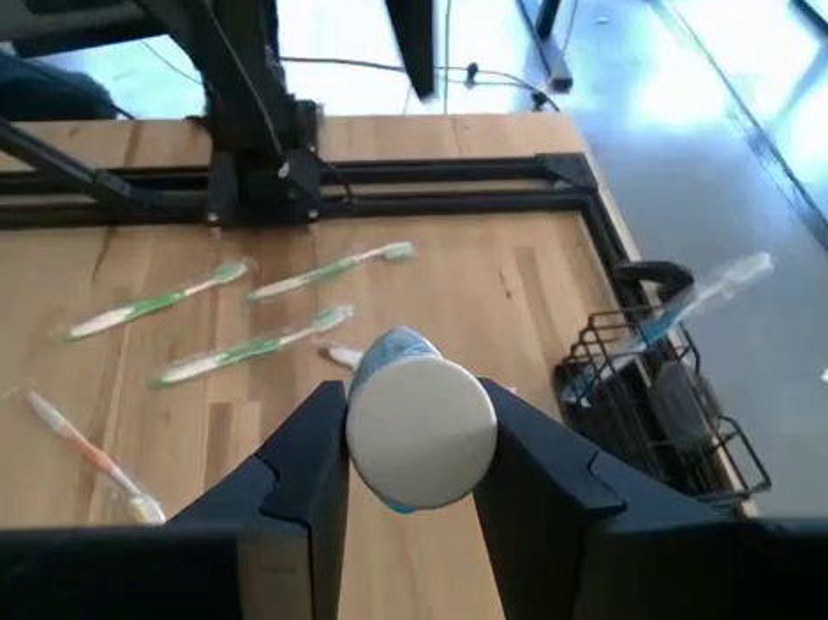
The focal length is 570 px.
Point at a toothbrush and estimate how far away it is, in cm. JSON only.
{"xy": [397, 250], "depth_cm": 61.7}
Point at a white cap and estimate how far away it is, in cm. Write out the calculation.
Pixel: (421, 427)
Edge pixels: (421, 356), (421, 508)
Apparent size = 508 − 356 = 152 px
Physical size ≈ 2.2 cm
Distance from the camera = focal length × physical size / apparent size = 570 × 2.2 / 152 = 8.2 cm
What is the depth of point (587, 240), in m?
0.640
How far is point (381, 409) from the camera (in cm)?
8.2
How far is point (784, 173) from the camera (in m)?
2.071
